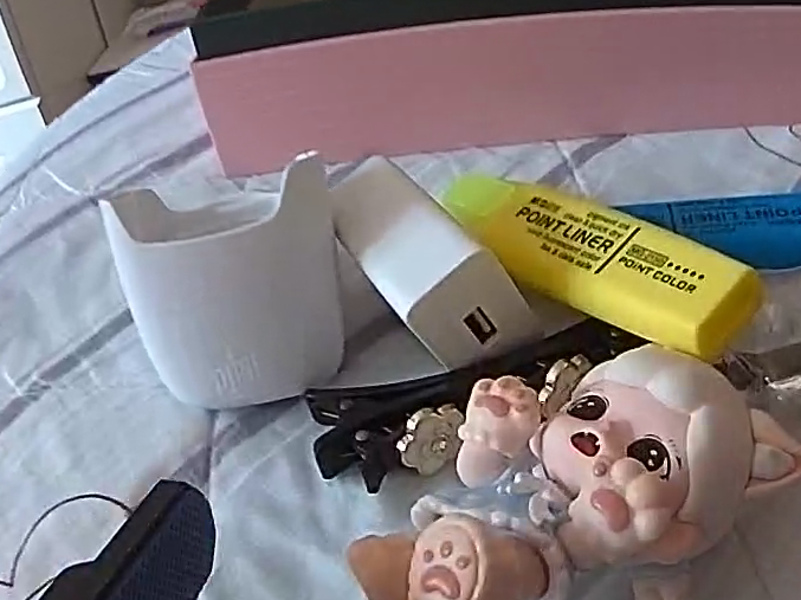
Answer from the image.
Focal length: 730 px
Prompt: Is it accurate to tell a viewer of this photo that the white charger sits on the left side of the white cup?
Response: No.

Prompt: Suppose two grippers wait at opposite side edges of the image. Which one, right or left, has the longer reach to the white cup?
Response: Right.

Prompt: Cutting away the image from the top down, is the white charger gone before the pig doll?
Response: Yes.

